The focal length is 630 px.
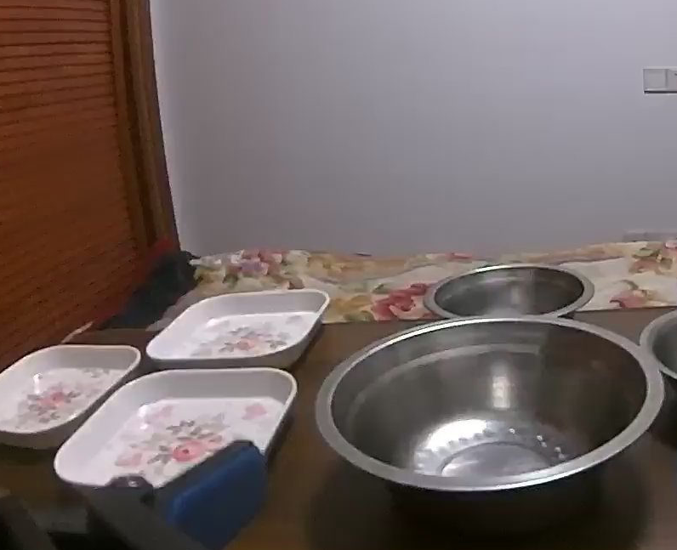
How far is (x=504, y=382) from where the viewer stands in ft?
1.214

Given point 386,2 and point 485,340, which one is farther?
point 386,2

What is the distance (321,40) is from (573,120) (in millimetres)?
939

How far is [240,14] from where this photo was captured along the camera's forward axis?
218.7 centimetres

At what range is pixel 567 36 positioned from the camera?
1.890 m

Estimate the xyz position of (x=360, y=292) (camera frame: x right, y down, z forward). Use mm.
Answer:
(46, 37, 1310)

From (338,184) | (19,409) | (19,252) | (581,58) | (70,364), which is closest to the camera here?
(19,409)

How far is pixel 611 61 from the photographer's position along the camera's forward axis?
6.141 ft

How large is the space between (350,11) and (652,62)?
1.067 meters

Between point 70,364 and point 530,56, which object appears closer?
point 70,364

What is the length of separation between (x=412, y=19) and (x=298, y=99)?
49.9cm

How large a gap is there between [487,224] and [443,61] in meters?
0.601

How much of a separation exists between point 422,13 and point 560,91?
55.2 centimetres

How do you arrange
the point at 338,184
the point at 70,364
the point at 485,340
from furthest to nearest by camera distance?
the point at 338,184 > the point at 70,364 > the point at 485,340

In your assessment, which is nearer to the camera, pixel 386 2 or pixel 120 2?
pixel 120 2

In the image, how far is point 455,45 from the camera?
200.8cm

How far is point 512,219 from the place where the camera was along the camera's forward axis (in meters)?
2.127

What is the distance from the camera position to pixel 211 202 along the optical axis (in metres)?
2.439

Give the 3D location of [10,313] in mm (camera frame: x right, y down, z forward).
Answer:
(-596, 61, 1003)

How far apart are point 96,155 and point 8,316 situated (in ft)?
1.348

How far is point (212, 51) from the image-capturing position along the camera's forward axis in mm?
2258

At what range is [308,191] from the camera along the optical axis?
7.577 feet

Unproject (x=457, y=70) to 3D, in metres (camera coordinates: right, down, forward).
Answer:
(0.386, -0.708, 2.032)
